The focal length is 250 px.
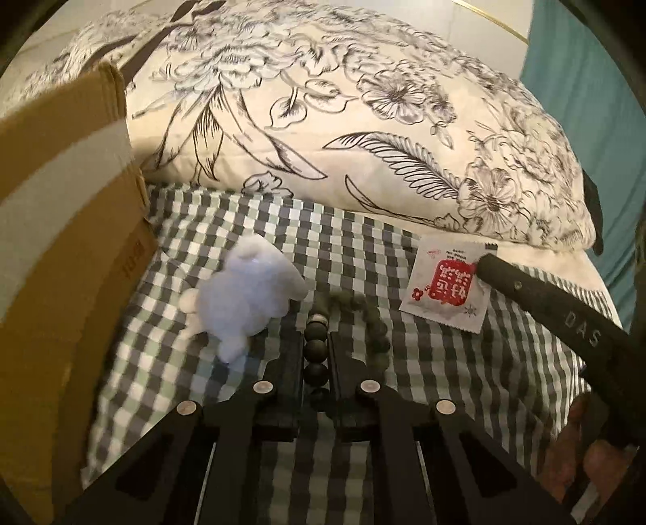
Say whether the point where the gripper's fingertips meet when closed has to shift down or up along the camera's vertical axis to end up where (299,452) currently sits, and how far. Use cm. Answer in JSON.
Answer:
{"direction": "down", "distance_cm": 5.3}

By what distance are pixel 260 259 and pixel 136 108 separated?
0.231 m

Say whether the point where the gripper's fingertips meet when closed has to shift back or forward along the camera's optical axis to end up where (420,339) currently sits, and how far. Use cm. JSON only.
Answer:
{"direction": "forward", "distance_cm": 2.1}

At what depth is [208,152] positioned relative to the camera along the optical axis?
17.7 centimetres

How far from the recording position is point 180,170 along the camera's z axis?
0.607 feet

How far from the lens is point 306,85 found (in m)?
0.170

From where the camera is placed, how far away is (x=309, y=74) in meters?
0.169

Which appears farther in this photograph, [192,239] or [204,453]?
[192,239]

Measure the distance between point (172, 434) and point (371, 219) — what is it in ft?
0.685

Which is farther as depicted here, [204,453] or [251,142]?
[251,142]

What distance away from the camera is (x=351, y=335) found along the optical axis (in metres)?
0.151

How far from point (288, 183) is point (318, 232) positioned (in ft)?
0.162

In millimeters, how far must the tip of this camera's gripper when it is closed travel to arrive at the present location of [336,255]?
81

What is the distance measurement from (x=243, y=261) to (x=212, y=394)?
0.074m

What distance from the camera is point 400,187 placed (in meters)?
0.200

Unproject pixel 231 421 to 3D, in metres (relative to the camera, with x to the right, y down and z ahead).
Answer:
(-0.023, 0.041, 0.059)

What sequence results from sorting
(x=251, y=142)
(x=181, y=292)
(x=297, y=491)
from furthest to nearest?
(x=251, y=142)
(x=181, y=292)
(x=297, y=491)

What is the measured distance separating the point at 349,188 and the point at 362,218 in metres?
0.029

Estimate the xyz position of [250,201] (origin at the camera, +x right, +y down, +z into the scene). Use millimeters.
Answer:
(-55, -65, 204)

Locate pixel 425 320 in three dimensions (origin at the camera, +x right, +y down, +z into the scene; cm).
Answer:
(7.8, 3.1, 16.1)

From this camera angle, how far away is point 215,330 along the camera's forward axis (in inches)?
4.88

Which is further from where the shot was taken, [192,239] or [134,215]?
[192,239]

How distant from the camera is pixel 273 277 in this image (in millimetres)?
124

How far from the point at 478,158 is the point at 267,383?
274 mm

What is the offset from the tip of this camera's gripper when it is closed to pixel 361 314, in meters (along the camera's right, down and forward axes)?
(0.032, -0.010, 0.032)

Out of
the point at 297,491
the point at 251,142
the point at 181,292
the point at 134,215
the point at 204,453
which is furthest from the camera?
the point at 251,142

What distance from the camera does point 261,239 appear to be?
0.129 m
